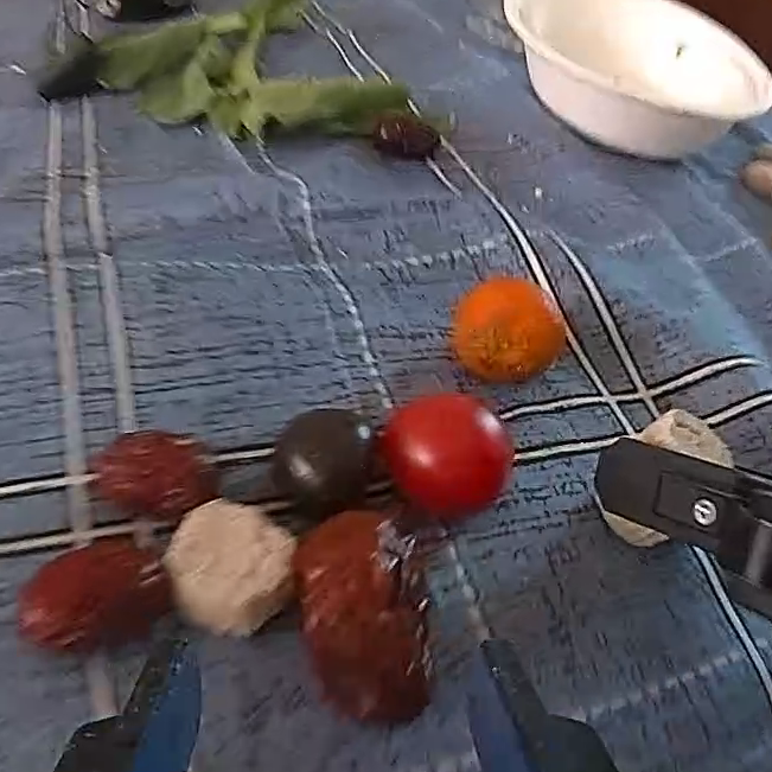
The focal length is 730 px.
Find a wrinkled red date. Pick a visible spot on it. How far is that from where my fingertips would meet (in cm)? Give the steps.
Where the fingertips would meet: pixel (333, 657), depth ~ 13.1 cm
Wrinkled red date: pixel (99, 593), depth ~ 14.0 cm
Forward = object depth - fingertip depth = 14.0 - 13.1 = 0.9 cm
Right of the fingertips ~ -4.7 cm
Down from the fingertips ~ -0.9 cm
Total distance = sqrt(forward**2 + right**2 + down**2) = sqrt(0.9**2 + (-4.7)**2 + (-0.9)**2) = 4.9 cm
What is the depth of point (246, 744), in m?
0.138
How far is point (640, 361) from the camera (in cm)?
22.3
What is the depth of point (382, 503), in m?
0.178
